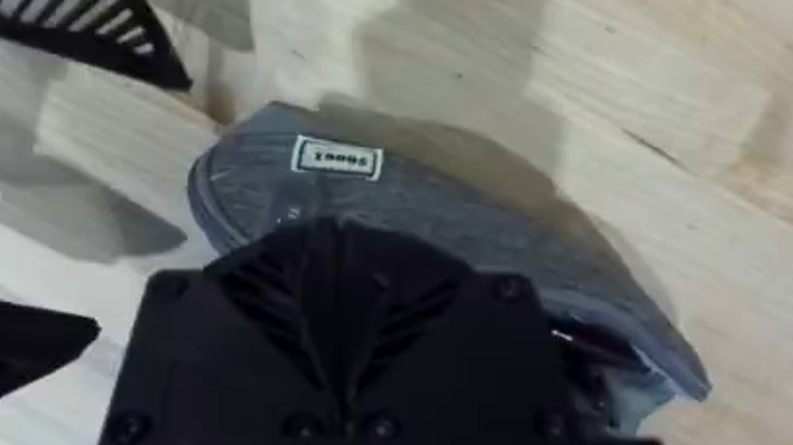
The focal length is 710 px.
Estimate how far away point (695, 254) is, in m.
0.334
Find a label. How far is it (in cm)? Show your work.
Pixel: (320, 155)
Opposite edges: (293, 152), (381, 164)
Span in the image = √((381 − 293)² + (164 − 152)²) = 89 px
Actual span ≈ 3.7 cm
Depth = focal length × actual span ÷ span in the image = 710 × 3.7 ÷ 89 = 29.5 cm
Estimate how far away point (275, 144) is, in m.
0.300
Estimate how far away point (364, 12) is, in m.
0.316
